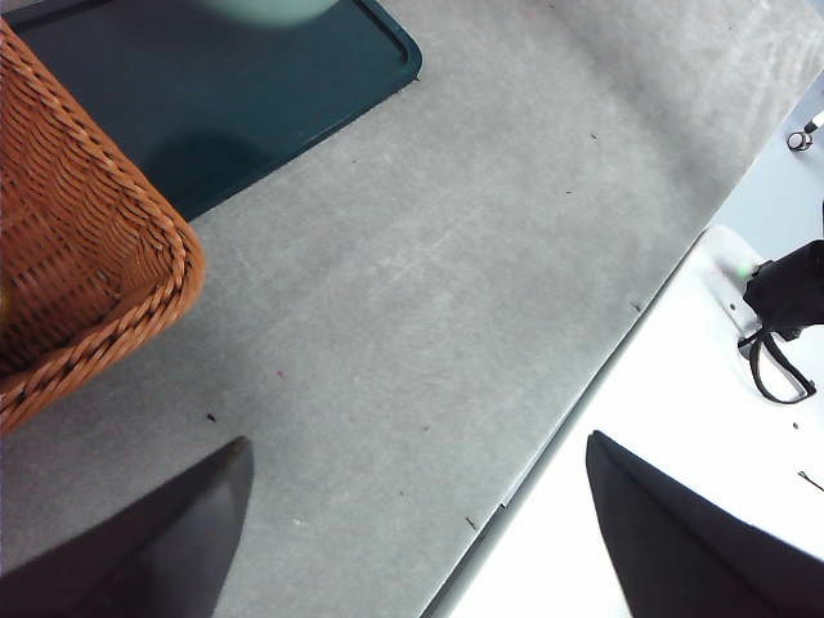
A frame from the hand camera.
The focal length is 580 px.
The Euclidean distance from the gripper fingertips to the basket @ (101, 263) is 0.252m.
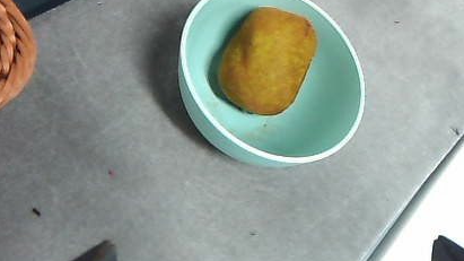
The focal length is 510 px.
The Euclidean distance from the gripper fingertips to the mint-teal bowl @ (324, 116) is 0.222m.
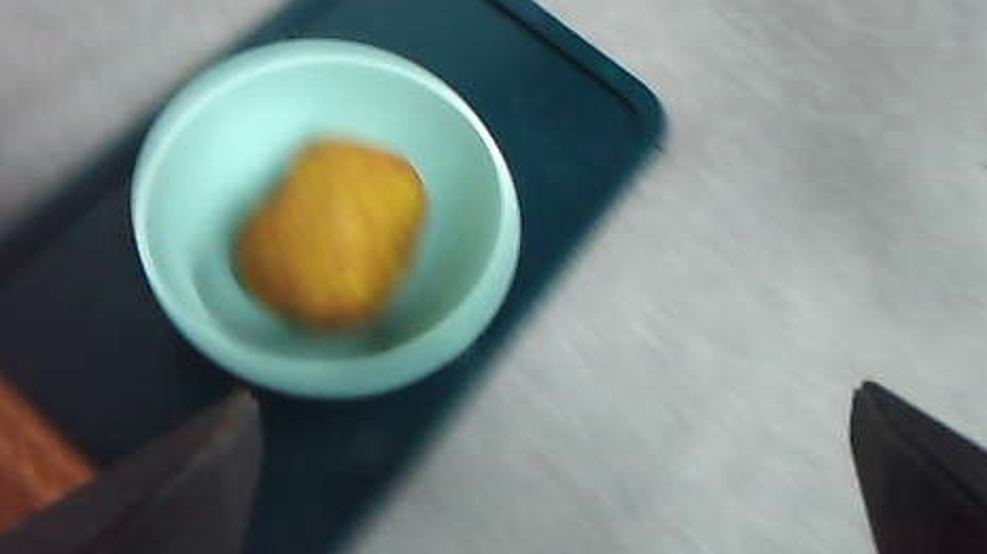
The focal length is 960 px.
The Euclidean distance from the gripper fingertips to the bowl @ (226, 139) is 0.261m.
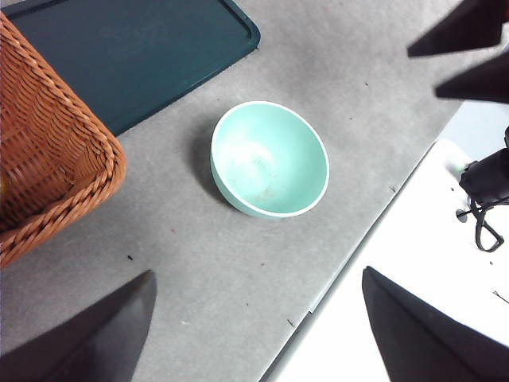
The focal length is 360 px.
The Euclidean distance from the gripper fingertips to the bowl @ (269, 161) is 0.288m.
